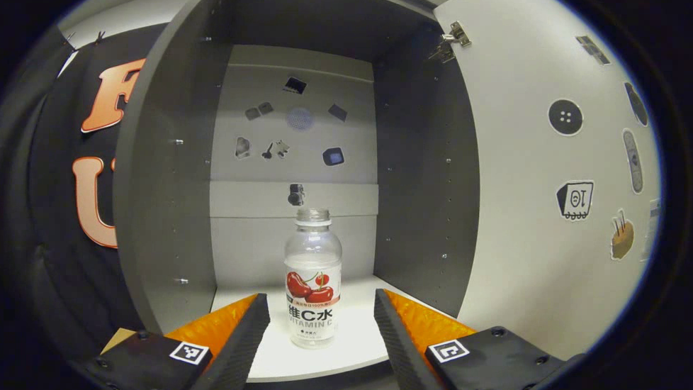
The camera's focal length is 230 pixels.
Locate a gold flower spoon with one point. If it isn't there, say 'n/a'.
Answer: n/a
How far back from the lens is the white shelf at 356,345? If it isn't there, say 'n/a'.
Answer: 24.7cm
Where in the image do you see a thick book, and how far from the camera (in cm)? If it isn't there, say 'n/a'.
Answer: n/a
